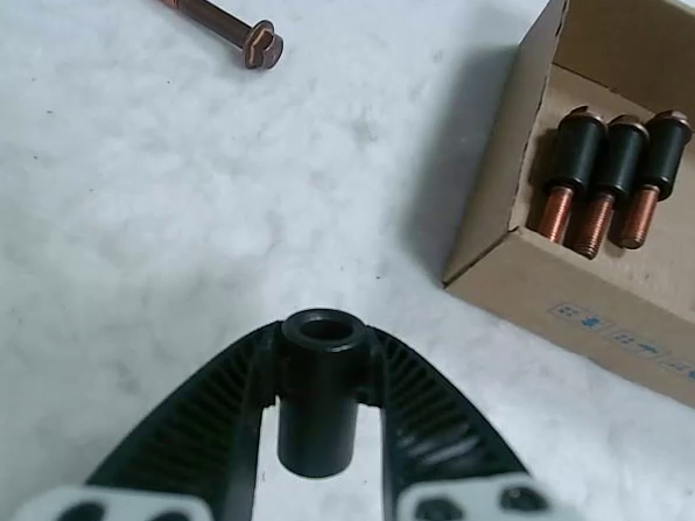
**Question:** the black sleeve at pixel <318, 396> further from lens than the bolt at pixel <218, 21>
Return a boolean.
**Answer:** false

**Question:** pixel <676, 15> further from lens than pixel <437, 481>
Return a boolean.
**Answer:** true

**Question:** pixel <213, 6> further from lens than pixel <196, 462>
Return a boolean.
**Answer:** true

